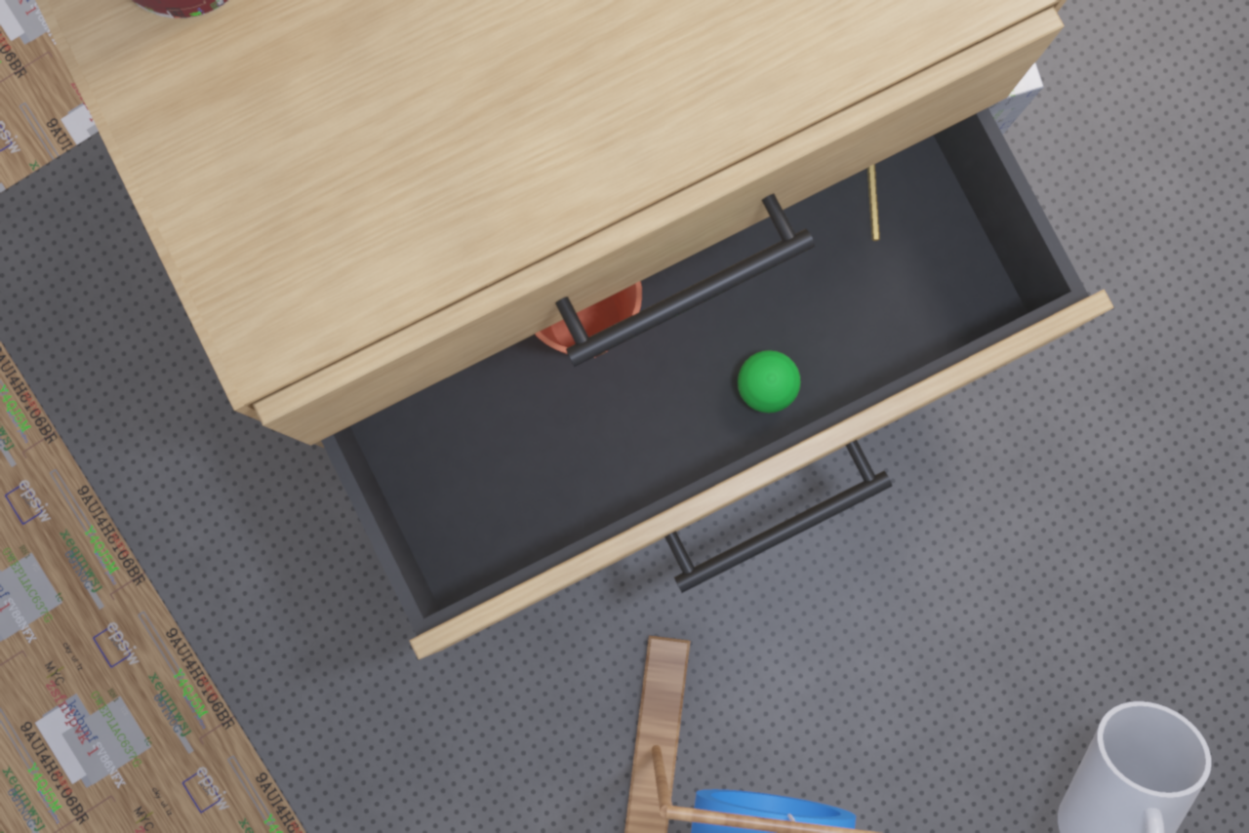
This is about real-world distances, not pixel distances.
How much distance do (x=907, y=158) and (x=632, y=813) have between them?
49.7cm

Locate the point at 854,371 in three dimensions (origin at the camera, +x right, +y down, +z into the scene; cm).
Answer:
(15.0, -3.0, 112.1)

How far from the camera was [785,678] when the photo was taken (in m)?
1.25

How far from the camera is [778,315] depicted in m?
1.12

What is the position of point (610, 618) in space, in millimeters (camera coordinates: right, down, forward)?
(-10, 147, 1253)

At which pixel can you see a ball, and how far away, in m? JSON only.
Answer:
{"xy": [769, 381], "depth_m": 1.080}

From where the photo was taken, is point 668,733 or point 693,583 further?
point 668,733

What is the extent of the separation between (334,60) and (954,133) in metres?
0.42

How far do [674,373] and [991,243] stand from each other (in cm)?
22.4

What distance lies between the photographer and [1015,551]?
4.125 ft

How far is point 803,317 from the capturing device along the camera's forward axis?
1124mm

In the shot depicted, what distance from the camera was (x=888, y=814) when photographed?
1.24 metres

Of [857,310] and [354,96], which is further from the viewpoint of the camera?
[857,310]

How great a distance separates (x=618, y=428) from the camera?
3.666 ft

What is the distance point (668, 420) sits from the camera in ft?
3.67

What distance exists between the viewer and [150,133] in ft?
2.80

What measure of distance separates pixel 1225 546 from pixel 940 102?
1.694 feet

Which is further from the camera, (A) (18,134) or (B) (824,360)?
(A) (18,134)
